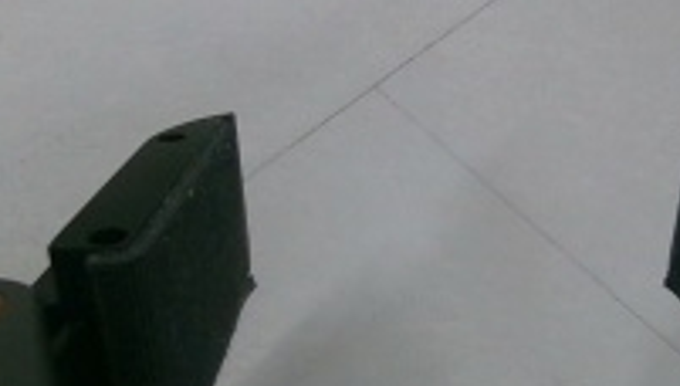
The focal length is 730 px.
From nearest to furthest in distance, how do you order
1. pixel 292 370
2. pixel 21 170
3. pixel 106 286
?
pixel 106 286 < pixel 292 370 < pixel 21 170

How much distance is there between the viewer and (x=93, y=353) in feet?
0.263

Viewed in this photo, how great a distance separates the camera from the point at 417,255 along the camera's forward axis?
144 mm

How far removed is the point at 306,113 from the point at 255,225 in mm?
29

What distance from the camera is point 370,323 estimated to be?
136 millimetres

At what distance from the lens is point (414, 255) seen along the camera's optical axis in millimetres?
144

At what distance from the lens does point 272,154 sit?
0.156 m

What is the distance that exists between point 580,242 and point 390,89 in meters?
0.054

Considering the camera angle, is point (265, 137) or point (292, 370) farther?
point (265, 137)

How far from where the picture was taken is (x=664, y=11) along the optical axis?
0.593ft

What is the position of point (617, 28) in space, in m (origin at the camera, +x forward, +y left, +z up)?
(0.177, -0.068, 0.040)

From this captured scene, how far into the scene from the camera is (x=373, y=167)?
0.507ft

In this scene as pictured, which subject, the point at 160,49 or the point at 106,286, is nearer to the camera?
the point at 106,286

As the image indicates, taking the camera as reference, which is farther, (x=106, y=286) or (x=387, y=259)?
(x=387, y=259)

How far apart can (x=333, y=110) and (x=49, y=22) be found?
0.067 m

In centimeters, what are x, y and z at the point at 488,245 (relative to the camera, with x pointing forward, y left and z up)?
(14.6, -3.0, -1.1)

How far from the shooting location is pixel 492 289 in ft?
0.461

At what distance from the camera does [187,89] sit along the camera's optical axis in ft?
0.538

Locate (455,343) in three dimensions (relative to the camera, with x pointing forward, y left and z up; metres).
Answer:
(0.134, -0.022, -0.028)

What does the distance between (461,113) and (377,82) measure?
20mm

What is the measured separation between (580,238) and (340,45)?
7.0 centimetres

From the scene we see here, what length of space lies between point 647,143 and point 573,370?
5.8cm

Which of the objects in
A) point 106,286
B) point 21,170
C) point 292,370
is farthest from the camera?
point 21,170
